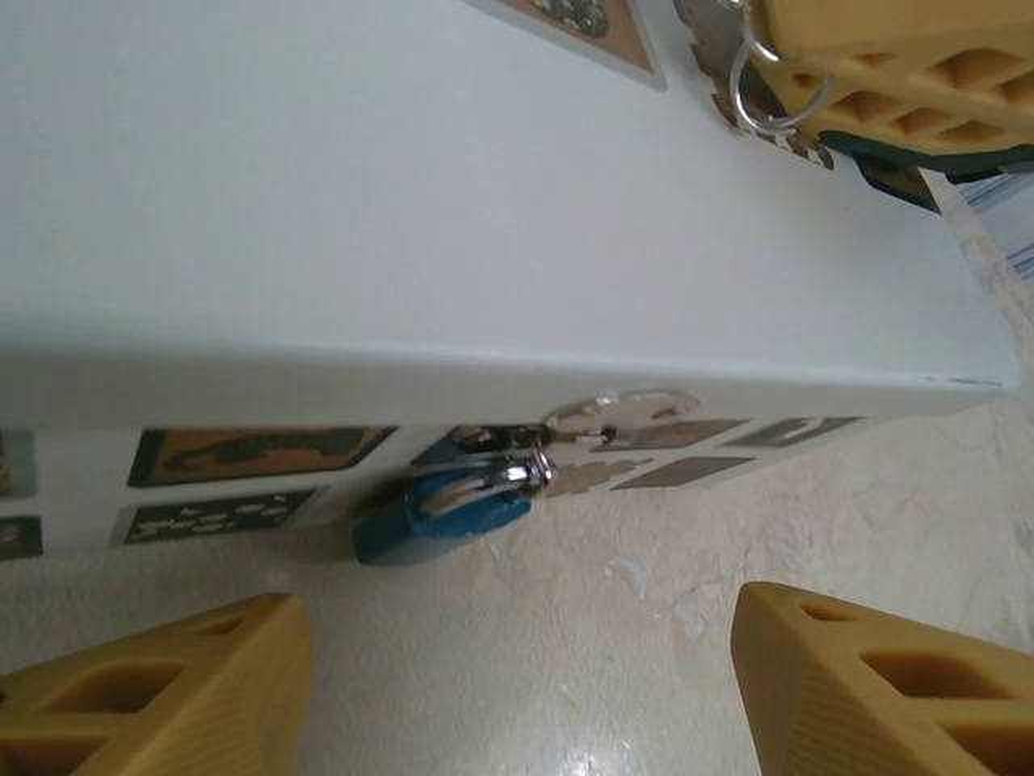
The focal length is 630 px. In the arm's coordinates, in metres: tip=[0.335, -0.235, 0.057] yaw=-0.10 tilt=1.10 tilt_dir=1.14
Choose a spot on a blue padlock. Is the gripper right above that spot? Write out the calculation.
Blue padlock: pixel (449, 508)
Where the gripper would land: (403, 648)
Gap right in the image ~ -0.010 m (as if seen from straight overhead; perspective puts the point's pixel right of the landing spot)
Gap up in the image ~ 0.015 m
Image right, in the arm's axes = (cos(yaw), sin(yaw)) = (cos(-0.10), sin(-0.10)) = (0.995, -0.100)
Image up, in the arm's axes = (-sin(yaw), cos(yaw)) = (0.100, 0.995)
Move = gap right * image right + gap up * image up = -0.010 * (0.995, -0.100) + 0.015 * (0.100, 0.995) = (-0.008, 0.016) m
Goal = tip + move = (0.335, -0.235) + (-0.008, 0.016) = (0.327, -0.219) m
Distance to move = sqrt((-0.008)**2 + 0.016**2) = 0.018 m
Lined up (within 0.02 m)? 0.018 < 0.02, so yes
